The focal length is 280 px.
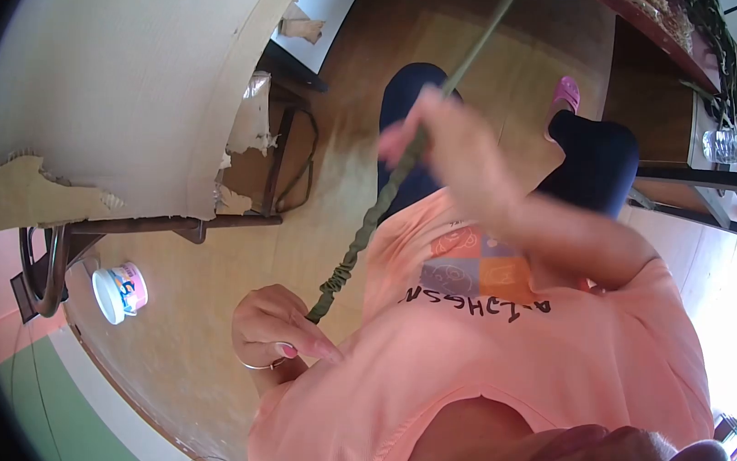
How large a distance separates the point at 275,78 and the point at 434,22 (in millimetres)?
535

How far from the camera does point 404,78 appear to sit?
1.345 ft

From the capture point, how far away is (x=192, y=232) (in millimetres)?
543

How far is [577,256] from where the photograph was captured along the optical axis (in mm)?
191

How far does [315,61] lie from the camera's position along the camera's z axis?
2.111 ft

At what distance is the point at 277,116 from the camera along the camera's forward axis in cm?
74.8

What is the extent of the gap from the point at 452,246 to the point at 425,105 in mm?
164

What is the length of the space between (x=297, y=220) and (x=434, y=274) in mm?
733

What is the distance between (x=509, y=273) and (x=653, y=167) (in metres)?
0.579

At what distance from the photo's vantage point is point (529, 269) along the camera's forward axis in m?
0.253

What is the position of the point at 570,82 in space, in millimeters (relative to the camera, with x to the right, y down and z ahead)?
(654, -481, 643)

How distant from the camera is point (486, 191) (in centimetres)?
18.9

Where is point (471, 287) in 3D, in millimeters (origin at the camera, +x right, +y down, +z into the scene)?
(104, 60, 270)

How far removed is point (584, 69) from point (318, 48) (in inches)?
34.90

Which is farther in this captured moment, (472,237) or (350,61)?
(350,61)

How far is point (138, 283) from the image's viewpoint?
123.9 centimetres

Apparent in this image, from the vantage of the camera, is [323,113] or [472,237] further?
[323,113]

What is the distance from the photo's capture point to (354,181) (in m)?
0.892

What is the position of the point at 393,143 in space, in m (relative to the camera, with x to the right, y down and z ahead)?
(0.020, -0.071, 0.221)

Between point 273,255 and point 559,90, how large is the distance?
1.130 meters
